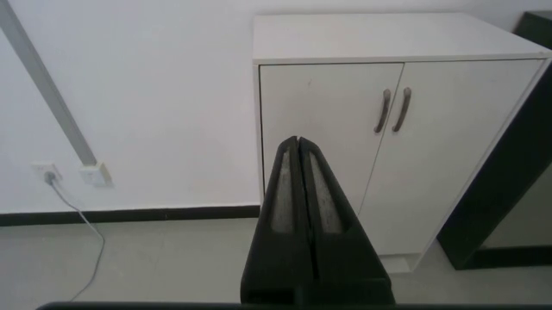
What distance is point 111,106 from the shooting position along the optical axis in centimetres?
77.2

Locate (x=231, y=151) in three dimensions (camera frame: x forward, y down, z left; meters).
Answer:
(0.895, -0.022, 0.134)

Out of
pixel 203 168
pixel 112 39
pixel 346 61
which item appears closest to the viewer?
pixel 346 61

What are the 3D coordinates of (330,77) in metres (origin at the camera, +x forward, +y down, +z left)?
(0.455, -0.130, -0.091)

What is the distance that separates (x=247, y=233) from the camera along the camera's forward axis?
1.05 metres

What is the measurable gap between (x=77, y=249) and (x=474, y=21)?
135.5cm

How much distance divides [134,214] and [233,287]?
468 mm

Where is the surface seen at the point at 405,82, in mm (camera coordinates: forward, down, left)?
(472, -128, -220)

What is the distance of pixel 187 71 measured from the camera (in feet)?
2.36

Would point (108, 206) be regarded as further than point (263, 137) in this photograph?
Yes

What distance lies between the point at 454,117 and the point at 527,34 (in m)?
0.35

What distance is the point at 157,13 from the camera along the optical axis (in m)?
0.63

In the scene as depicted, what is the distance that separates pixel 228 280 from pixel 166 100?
0.60 metres

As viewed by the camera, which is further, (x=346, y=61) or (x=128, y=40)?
(x=128, y=40)

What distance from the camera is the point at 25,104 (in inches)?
29.95

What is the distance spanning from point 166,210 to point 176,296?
0.31 m

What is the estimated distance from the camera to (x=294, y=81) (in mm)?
452

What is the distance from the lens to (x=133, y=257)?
3.229 ft

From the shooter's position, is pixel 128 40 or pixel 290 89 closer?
pixel 290 89

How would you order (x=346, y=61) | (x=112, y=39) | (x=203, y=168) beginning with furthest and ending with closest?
1. (x=203, y=168)
2. (x=112, y=39)
3. (x=346, y=61)

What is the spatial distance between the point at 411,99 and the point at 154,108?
0.64m

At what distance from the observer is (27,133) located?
823mm

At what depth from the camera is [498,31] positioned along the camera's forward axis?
1.783 feet
